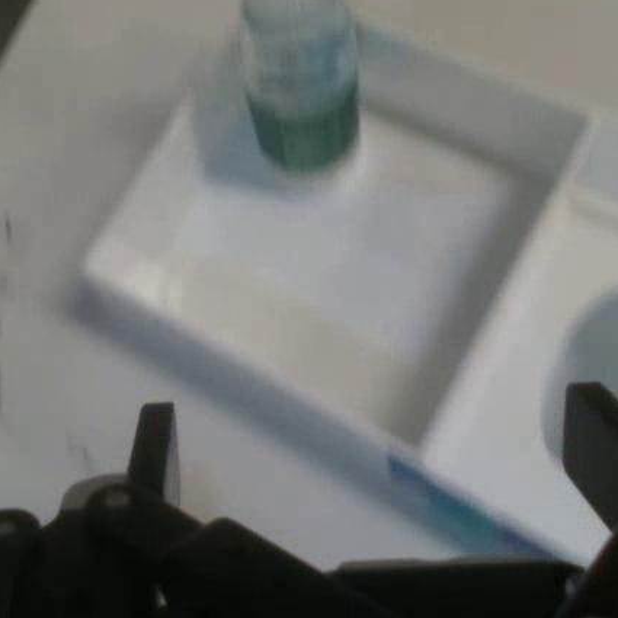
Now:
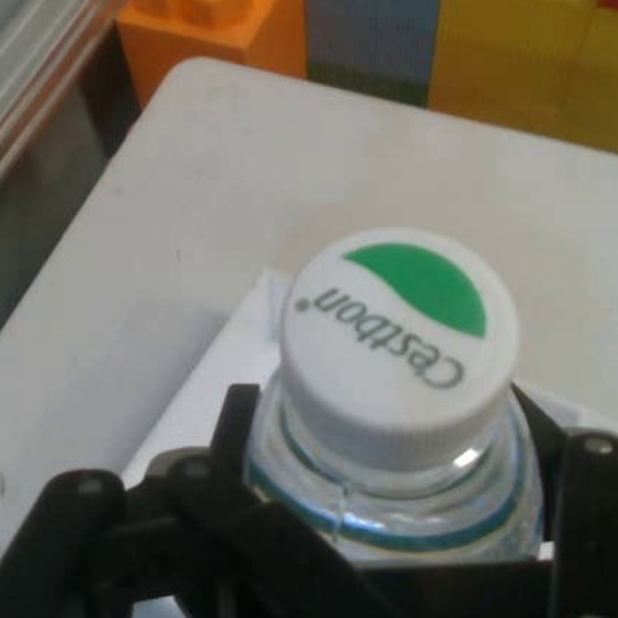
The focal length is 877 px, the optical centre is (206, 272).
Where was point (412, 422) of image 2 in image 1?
out of view
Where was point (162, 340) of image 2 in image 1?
[162, 93]
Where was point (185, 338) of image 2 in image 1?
[186, 89]
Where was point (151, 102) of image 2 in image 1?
out of view
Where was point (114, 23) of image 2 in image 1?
out of view
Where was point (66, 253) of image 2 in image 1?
[57, 5]
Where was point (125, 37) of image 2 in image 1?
out of view
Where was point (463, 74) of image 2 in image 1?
out of view
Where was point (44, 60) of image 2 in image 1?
out of view
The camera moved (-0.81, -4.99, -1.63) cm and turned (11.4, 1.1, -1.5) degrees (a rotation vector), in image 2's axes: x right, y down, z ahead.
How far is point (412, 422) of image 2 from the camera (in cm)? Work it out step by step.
Match in image 1: out of view, so can't triangulate
Estimated depth: about 12.0 cm
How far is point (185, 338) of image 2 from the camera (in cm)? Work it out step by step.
Match in image 1: (186, 89)
Lens distortion: small
With the camera's turn undone = (186, 89) rotated by (-11.4, -1.1, 1.5) degrees = (172, 265)
Shift in y = 265 - 338 = -73 px
Pixels from centre = 265 - 272 = -7 px
Depth = (focal length * move down - pixels from centre * move ahead) / shift = (877 * (-4.99) - (-7) * (-1.63)) / (-73) = (-4376.23 - 11.41) / (-73) = -4387.64 / (-73) = 60.1 cm
